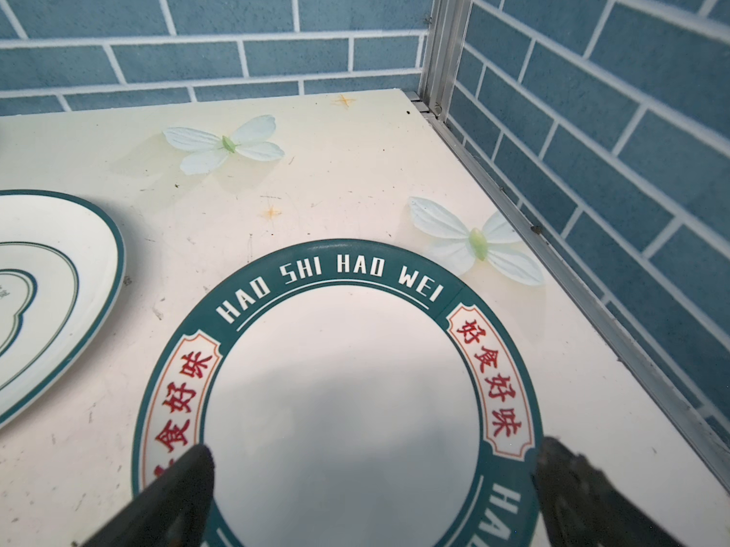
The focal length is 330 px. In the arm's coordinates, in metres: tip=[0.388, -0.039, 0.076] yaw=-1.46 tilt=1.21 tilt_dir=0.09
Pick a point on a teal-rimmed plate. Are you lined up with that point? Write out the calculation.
Teal-rimmed plate: at (343, 372)
Where the gripper would land if lowered vertically: (356, 502)
Gap right in the picture ≈ -0.008 m
Gap up in the picture ≈ 0.057 m
Picture right, in the arm's axes = (cos(yaw), sin(yaw)) = (cos(-1.46), sin(-1.46)) = (0.111, -0.994)
Picture up, in the arm's axes = (-sin(yaw), cos(yaw)) = (0.994, 0.111)
Move = gap right × picture right + gap up × picture up = -0.008 × (0.111, -0.994) + 0.057 × (0.994, 0.111) = (0.056, 0.014) m
Target = tip + move = (0.388, -0.039) + (0.056, 0.014) = (0.444, -0.025) m
Distance to move = √(0.056² + 0.014²) = 0.058 m
Lined up (within 0.02 m)? 0.058 ≥ 0.02, so no
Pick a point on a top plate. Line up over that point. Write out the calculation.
Top plate: at (10, 262)
Where the gripper would land if lowered vertically: (356, 502)
Gap right in the picture ≈ -0.216 m
Gap up in the picture ≈ 0.118 m
Picture right, in the arm's axes = (cos(yaw), sin(yaw)) = (cos(-1.46), sin(-1.46)) = (0.111, -0.994)
Picture up, in the arm's axes = (-sin(yaw), cos(yaw)) = (0.994, 0.111)
Move = gap right × picture right + gap up × picture up = -0.216 × (0.111, -0.994) + 0.118 × (0.994, 0.111) = (0.093, 0.228) m
Target = tip + move = (0.388, -0.039) + (0.093, 0.228) = (0.481, 0.189) m
Distance to move = √(0.093² + 0.228²) = 0.246 m
Lined up already (within 0.02 m)? 0.246 ≥ 0.02, so no
